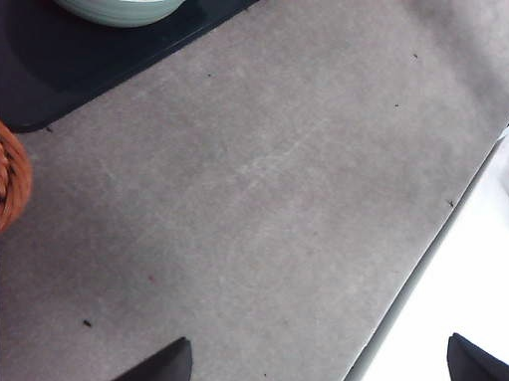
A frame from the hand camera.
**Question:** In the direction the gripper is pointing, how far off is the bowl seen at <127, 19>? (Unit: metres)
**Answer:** Roughly 0.226 m

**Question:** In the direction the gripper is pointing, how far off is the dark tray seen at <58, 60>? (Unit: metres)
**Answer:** Roughly 0.206 m

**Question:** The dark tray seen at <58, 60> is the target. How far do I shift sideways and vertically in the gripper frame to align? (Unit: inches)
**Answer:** 6.6 in to the left, 3.0 in up

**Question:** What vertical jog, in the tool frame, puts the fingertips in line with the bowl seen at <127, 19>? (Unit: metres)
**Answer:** 0.102 m up

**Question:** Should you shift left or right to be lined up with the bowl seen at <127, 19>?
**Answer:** Left

